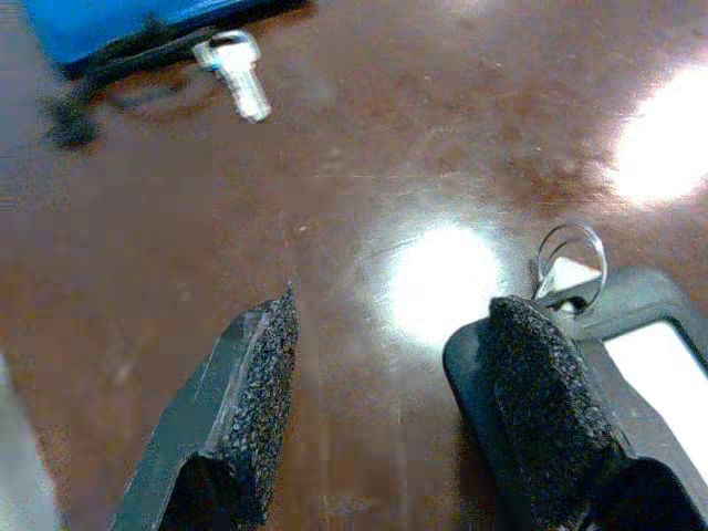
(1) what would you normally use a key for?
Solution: A key is normally used to lock or unlock something, like a door or padlock.
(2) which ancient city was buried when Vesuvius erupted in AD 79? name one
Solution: Pompeii was buried by the eruption of Vesuvius in AD 79.
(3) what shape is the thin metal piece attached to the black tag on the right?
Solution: a round loop
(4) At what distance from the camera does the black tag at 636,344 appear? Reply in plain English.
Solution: It's 11.3 centimetres away.
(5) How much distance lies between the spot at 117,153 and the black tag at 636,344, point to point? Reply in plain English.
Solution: Roughly 16.3 centimetres in a straight line.
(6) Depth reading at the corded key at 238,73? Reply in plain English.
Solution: It's 16.6 centimetres away.
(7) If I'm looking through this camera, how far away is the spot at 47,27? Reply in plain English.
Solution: About 16.4 centimetres.
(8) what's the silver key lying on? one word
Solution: Table
